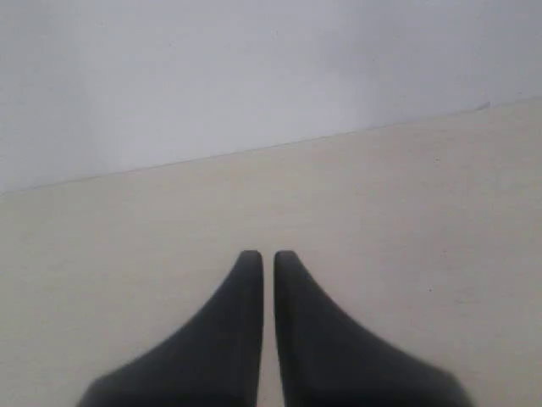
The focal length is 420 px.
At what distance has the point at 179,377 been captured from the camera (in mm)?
64

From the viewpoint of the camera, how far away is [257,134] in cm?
63.9

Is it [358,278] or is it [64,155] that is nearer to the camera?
[358,278]

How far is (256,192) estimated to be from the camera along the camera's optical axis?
0.549 metres

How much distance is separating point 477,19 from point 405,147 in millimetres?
201

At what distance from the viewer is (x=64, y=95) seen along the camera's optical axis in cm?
58.3

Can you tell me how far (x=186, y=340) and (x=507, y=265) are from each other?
14.94 inches

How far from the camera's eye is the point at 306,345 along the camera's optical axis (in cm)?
7.6

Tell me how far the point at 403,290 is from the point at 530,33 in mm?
463

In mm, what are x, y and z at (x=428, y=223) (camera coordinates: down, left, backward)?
(41, -167, -441)

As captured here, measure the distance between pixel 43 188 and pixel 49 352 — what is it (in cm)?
35.5

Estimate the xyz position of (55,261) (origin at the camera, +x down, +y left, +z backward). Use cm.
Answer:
(8.7, 24.2, -47.6)

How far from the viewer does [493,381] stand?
0.284 metres

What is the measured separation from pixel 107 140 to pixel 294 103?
0.282m

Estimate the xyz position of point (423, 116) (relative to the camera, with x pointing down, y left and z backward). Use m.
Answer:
(-0.107, -0.241, -0.657)

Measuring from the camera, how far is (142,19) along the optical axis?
546 mm

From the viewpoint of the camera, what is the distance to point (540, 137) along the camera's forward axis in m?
0.575

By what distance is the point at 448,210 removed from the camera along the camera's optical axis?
0.459 meters

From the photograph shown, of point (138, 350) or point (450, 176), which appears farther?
point (450, 176)

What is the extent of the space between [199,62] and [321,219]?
11.02 inches

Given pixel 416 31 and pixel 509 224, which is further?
pixel 416 31
